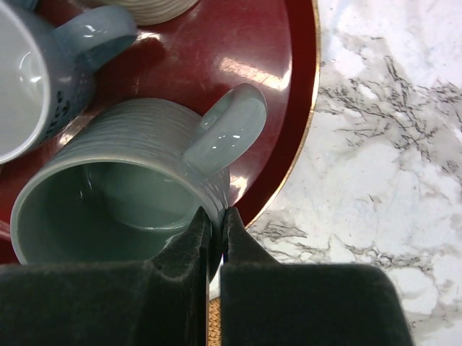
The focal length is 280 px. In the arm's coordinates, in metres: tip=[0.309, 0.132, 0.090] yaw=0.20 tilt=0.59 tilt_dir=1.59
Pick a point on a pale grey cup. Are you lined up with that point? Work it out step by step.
Pale grey cup: at (48, 63)
Spot straight below the gripper: (222, 211)
Offset right in the picture ≈ -0.064 m
Offset up in the picture ≈ 0.072 m
Picture right, in the arm's axes = (cos(yaw), sin(yaw)) = (cos(0.20), sin(0.20)) = (0.980, 0.199)
Picture up, in the arm's axes = (-sin(yaw), cos(yaw)) = (-0.199, 0.980)
Move = offset right × picture right + offset up × picture up = -0.064 × (0.980, 0.199) + 0.072 × (-0.199, 0.980) = (-0.077, 0.058) m
Goal = tip + move = (0.309, 0.132) + (-0.077, 0.058) = (0.232, 0.190) m
Distance to move = √((-0.077)² + 0.058²) = 0.096 m
Lined up (within 0.02 m)? 0.096 ≥ 0.02, so no
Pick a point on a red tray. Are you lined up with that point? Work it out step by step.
Red tray: at (185, 60)
Spot straight below the gripper: (222, 211)
Offset right in the picture ≈ -0.017 m
Offset up in the picture ≈ 0.081 m
Picture right, in the arm's axes = (cos(yaw), sin(yaw)) = (cos(0.20), sin(0.20)) = (0.980, 0.199)
Picture up, in the arm's axes = (-sin(yaw), cos(yaw)) = (-0.199, 0.980)
Move = offset right × picture right + offset up × picture up = -0.017 × (0.980, 0.199) + 0.081 × (-0.199, 0.980) = (-0.033, 0.076) m
Goal = tip + move = (0.309, 0.132) + (-0.033, 0.076) = (0.276, 0.208) m
Distance to move = √((-0.033)² + 0.076²) = 0.083 m
Lined up (within 0.02 m)? 0.083 ≥ 0.02, so no
